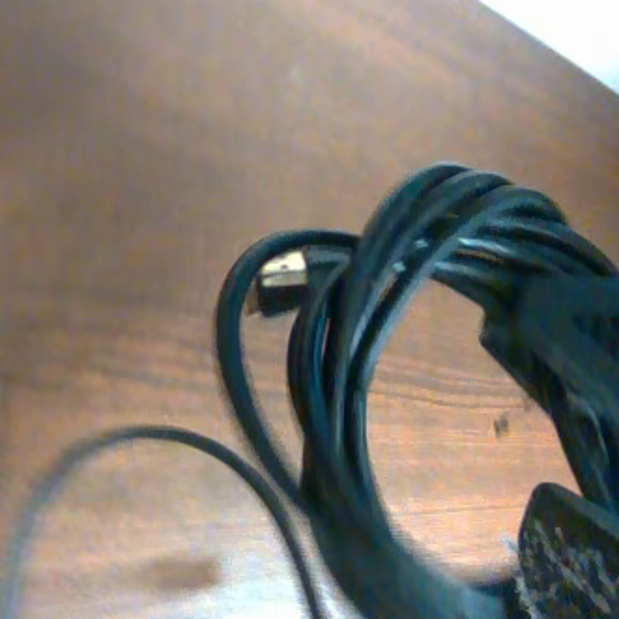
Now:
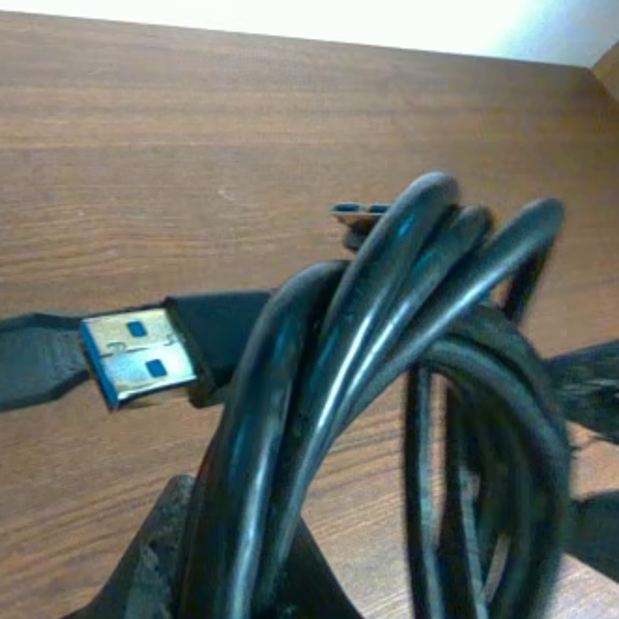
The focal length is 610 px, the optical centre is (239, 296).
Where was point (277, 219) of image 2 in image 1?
[336, 125]
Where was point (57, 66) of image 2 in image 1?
out of view
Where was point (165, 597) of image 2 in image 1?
on the gripper
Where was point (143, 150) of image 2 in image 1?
out of view
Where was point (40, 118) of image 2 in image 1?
out of view
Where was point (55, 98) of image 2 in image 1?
out of view
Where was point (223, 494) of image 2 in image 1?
on the gripper
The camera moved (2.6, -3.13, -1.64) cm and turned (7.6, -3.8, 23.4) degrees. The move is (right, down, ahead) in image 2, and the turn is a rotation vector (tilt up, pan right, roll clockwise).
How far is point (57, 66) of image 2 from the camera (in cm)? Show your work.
Match in image 1: out of view, so can't triangulate
Depth ≈ 46.2 cm
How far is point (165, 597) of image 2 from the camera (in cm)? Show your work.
Match in image 1: it moves with the camera, so can't triangulate
Depth ≈ 6.0 cm
